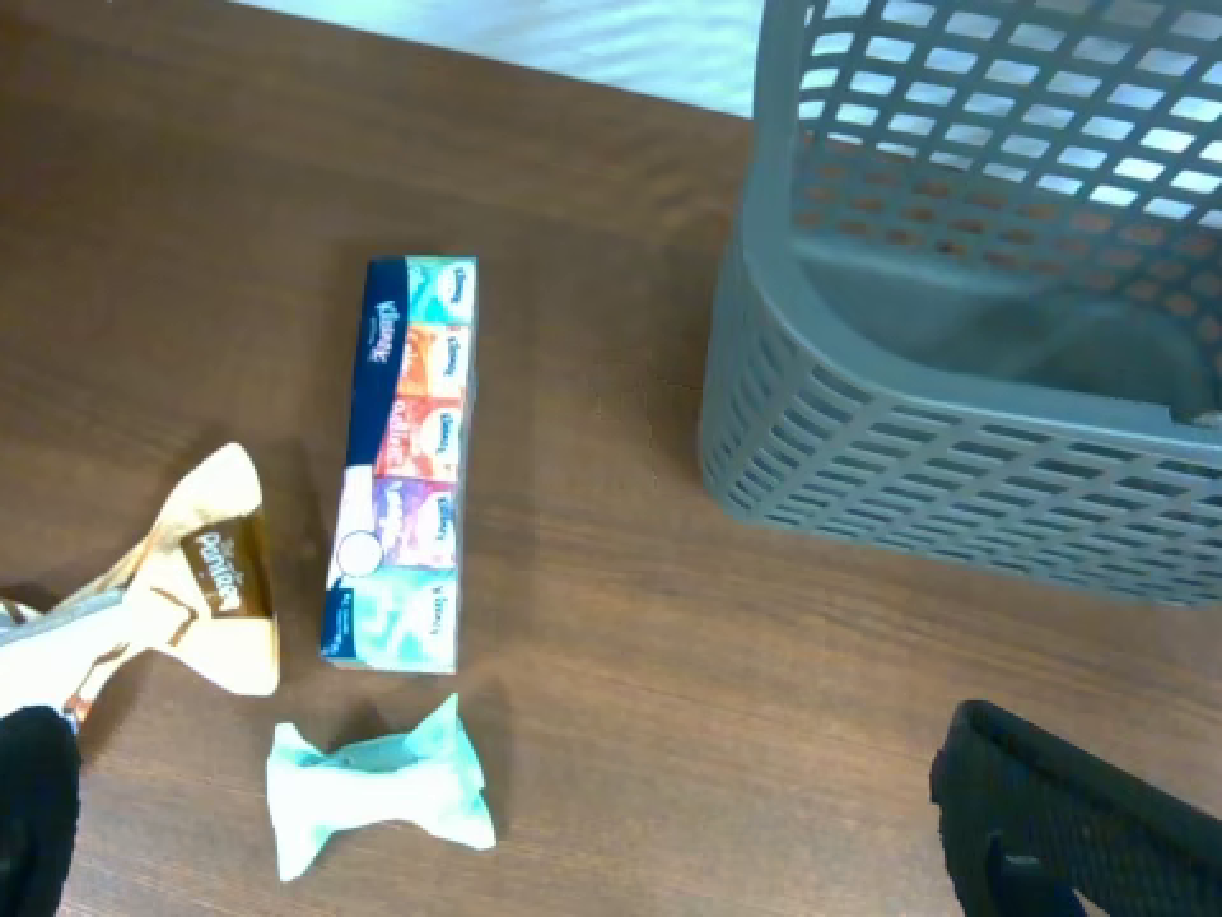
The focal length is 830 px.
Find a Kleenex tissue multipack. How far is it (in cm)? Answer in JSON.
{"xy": [395, 556], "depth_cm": 47.0}
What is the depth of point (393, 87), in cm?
68.1
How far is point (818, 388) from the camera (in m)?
0.311
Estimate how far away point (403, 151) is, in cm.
65.6
